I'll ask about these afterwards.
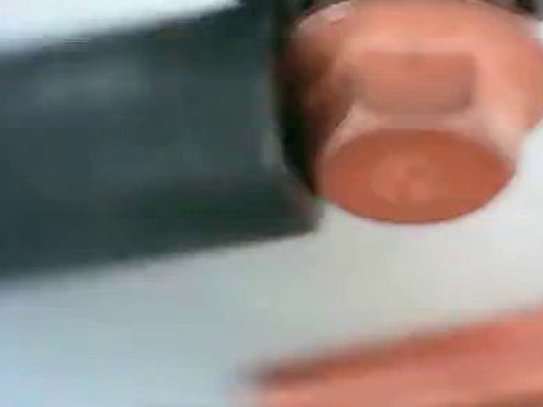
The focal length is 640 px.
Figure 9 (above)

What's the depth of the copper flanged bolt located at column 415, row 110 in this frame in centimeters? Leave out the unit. 8.0
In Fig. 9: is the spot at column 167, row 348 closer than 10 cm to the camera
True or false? False.
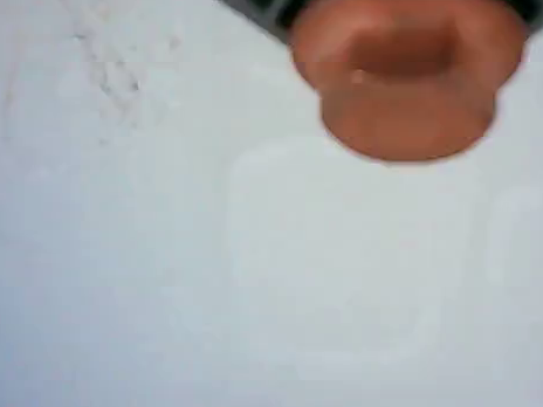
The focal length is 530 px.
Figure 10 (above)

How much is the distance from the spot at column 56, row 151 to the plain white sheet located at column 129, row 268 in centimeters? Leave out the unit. 6.2
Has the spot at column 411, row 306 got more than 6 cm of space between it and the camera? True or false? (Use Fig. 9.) True.
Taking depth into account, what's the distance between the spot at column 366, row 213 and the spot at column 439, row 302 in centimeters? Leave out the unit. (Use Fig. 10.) 6.3
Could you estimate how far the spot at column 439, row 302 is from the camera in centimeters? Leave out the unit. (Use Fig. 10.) 29.2
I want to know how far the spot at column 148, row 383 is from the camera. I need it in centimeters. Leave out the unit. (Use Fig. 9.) 17.1
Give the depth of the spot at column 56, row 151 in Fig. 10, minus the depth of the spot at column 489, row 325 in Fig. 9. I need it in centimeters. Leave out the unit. 7.8
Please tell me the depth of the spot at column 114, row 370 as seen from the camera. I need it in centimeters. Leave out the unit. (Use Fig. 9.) 16.9
